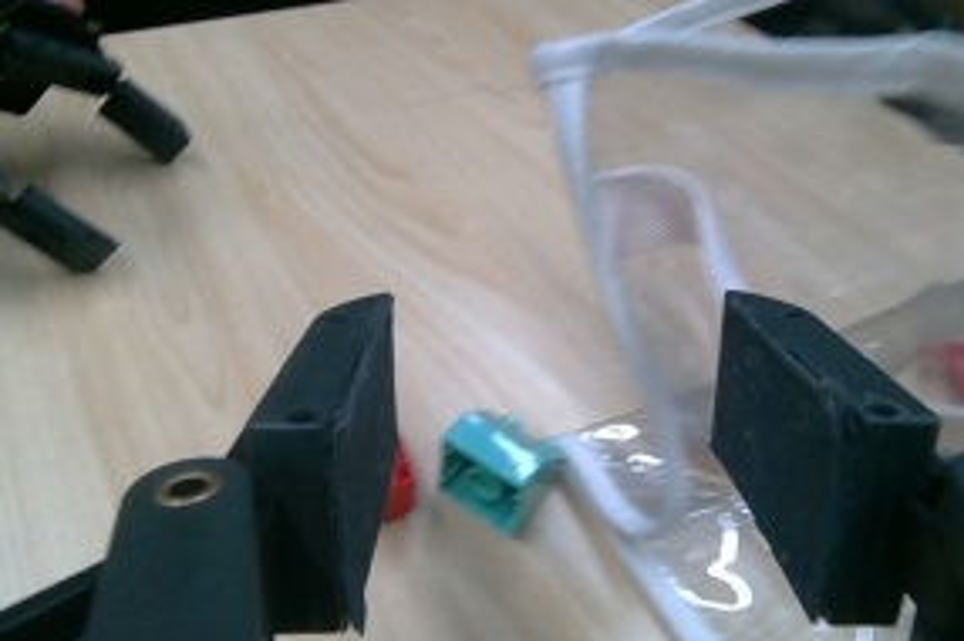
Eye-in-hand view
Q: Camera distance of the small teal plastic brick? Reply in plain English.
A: I'd say 0.225 m.
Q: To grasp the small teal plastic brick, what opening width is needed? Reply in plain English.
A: It measures about 0.037 m.
